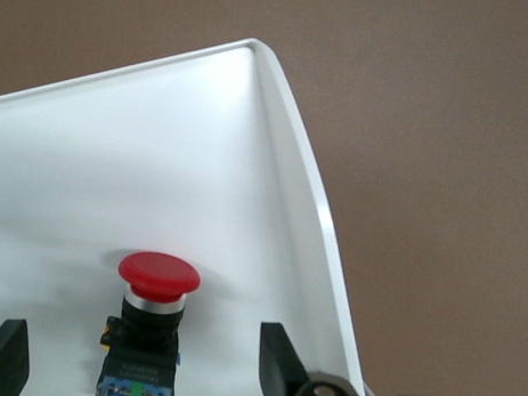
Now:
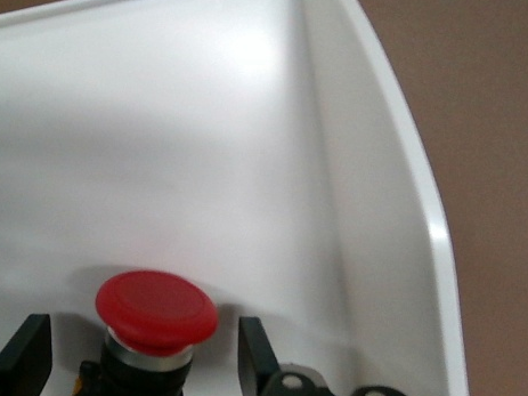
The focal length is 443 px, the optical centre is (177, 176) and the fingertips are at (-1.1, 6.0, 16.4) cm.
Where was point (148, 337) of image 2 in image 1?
[153, 289]
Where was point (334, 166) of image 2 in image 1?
[283, 183]
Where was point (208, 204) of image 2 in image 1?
[196, 212]
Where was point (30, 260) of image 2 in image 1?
[72, 247]
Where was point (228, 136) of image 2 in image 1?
[209, 165]
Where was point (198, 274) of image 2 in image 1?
[188, 255]
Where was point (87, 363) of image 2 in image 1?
[112, 317]
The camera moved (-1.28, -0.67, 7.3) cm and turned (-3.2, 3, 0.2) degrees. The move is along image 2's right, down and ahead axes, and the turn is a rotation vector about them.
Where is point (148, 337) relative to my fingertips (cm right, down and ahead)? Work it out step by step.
Same point in image 1: (153, 289)
Lens distortion: small
With the camera's turn undone = (153, 289) rotated by (3.2, -3, -0.2) degrees = (130, 264)
Disparity in y = 264 − 337 = -73 px
Pixels from centre = 264 − 176 = 88 px
Depth = (focal length × move down − pixels from centre × move ahead) / disparity = (443 × (-0.67) − 88 × 7.3) / (-73) = (-296.81 − 642.4) / (-73) = -939.21 / (-73) = 12.9 cm
Right of the camera = (x − centre x) × depth / focal length = (148 − 177) × 12.9 / 443 = -0.8 cm
Down from the camera = (y − centre y) × depth / focal length = (337 − 176) × 12.9 / 443 = 4.7 cm
Offset = (right, down, depth) − fingertips = (-0.8, 4.7, 12.9) − (-1.1, 6.0, 16.4) = (0.3, -1.3, -3.5) cm
Between the fingers? maybe
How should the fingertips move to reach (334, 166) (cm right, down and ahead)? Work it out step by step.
Same point in image 1: (283, 183)
Lens distortion: small
With the camera's turn undone = (283, 183) rotated by (3.2, -3, -0.2) degrees = (259, 158)
Disparity in x = 259 − 334 = -75 px
Pixels from centre = 259 − 177 = 82 px
Depth = (focal length × move right − pixels from centre × move ahead) / disparity = (443 × (-1.28) − 82 × 7.3) / (-75) = (-567.04 − 598.6) / (-75) = -1165.64 / (-75) = 15.5 cm
Right of the camera = (x − centre x) × depth / focal length = (334 − 177) × 15.5 / 443 = 5.5 cm
Down from the camera = (y − centre y) × depth / focal length = (166 − 176) × 15.5 / 443 = -0.3 cm
Offset = (right, down, depth) − fingertips = (5.5, -0.3, 15.5) − (-1.1, 6.0, 16.4) = (6.6, -6.3, -0.9) cm
Between the fingers? no
